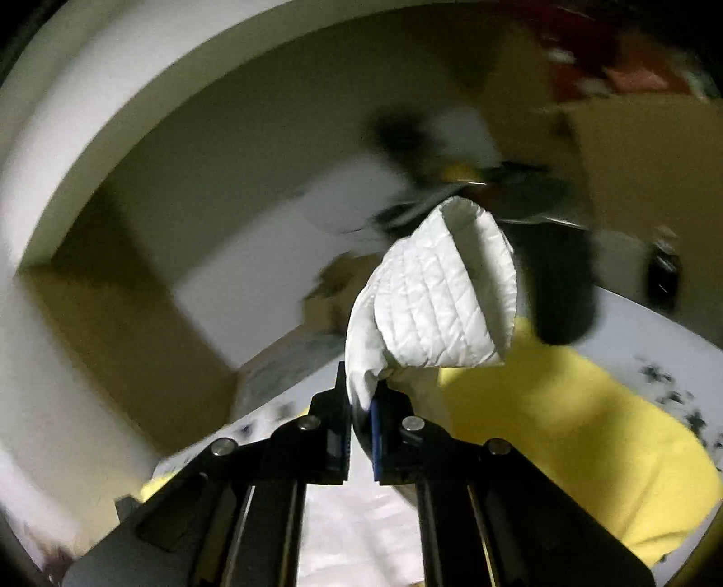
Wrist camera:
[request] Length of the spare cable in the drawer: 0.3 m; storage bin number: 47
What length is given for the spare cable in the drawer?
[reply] The spare cable's length is given as 0.3 m.
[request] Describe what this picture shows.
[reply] A black two-jawed gripper holds up a piece of white quilted fabric above a light surface with a yellow cloth on it, with a dark container, a small bottle and cardboard boxes blurred in the background.
[request] Give me the range from the camera to the black cylinder at (564, 280).
[reply] 30 cm
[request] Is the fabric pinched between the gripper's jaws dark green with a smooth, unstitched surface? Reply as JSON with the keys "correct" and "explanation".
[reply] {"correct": false, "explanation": "The fabric held by the gripper is white and has a quilted, stitched surface."}
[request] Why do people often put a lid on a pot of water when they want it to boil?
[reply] A lid traps heat and steam, so the water boils faster.
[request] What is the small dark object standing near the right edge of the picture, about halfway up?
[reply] A small dark bottle
[request] I want to know how far the surface at (255, 347) is from the camera.
[reply] 215 cm
